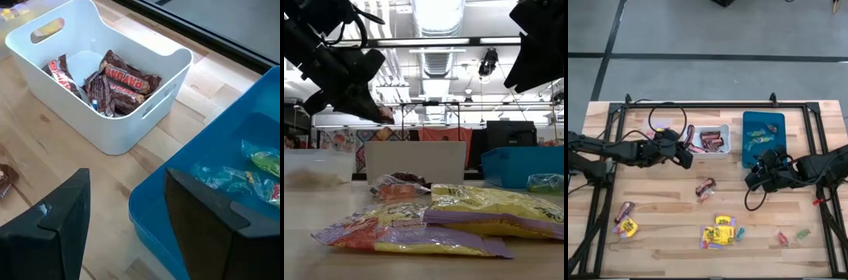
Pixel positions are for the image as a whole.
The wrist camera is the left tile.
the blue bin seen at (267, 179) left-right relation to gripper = right
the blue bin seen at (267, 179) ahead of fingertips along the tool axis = 14.5cm
